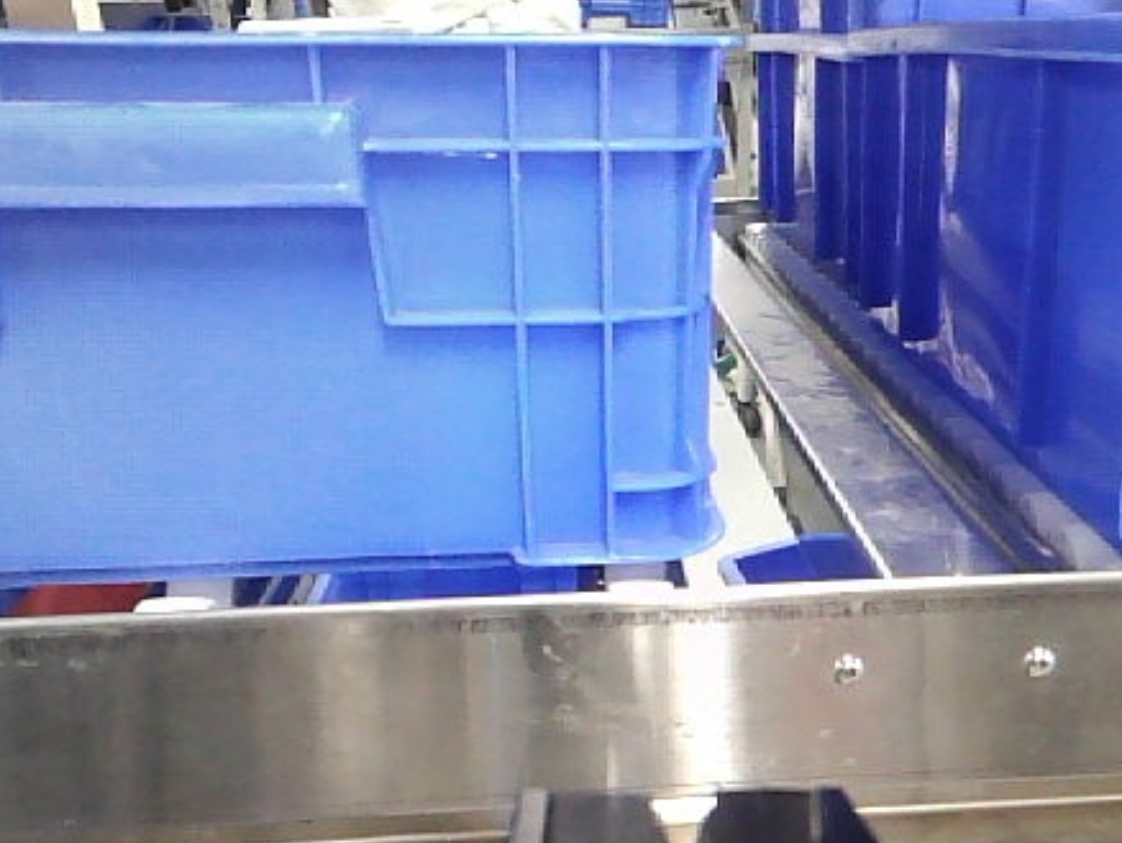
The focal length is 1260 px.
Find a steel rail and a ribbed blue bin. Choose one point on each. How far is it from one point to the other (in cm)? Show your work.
Steel rail: at (623, 703), depth ≈ 36.5 cm
Ribbed blue bin: at (290, 290), depth ≈ 36.5 cm
Difference across the image ≈ 15.3 cm
Depth difference = 36.5 − 36.5 = 0.0 cm
Straight-line distance = √(difference across the image² + depth difference²) = √(15.3² + 0.0²) = 15.3 cm
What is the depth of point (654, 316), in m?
0.38
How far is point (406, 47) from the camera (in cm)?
34.5
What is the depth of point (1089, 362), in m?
0.44
